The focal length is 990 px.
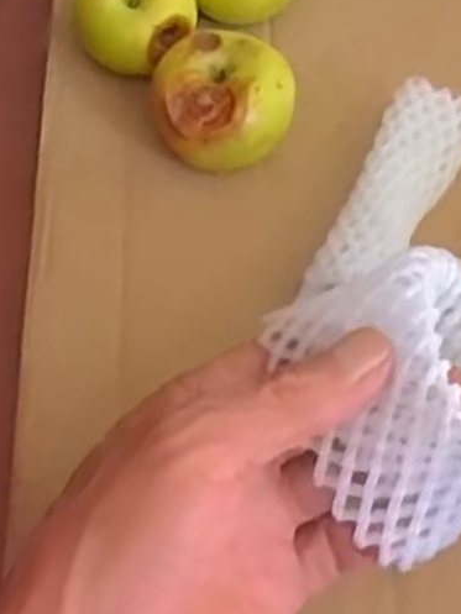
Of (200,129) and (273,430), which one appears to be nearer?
(273,430)

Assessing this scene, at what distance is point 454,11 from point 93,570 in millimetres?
351

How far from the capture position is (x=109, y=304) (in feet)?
1.308

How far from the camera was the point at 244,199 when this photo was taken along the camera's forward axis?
0.429 m

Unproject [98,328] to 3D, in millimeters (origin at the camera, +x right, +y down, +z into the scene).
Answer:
(-52, 8, 393)

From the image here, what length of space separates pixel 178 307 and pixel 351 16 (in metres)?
0.181

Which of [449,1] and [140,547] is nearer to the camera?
[140,547]

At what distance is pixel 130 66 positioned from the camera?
414mm

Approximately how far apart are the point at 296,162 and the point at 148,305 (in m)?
0.095

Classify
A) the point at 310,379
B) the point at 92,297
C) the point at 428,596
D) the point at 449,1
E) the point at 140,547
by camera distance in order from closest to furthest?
1. the point at 140,547
2. the point at 310,379
3. the point at 428,596
4. the point at 92,297
5. the point at 449,1

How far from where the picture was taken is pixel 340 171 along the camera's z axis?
17.15 inches

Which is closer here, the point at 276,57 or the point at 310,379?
the point at 310,379

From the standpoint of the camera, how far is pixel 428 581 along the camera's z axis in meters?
0.360

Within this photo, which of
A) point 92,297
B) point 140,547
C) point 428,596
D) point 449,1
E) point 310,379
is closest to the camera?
point 140,547

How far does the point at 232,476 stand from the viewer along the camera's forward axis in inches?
10.30

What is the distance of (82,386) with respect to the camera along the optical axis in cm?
38.0

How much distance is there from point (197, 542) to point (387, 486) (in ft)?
0.229

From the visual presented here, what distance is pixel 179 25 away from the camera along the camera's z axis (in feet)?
1.348

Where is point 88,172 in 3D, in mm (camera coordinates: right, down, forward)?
(-61, -58, 417)

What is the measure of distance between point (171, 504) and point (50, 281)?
165 mm

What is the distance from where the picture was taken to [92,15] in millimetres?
411

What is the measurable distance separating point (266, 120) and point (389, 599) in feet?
0.613

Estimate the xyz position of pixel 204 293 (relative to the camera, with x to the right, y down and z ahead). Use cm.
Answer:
(-1.1, -0.6, 41.1)
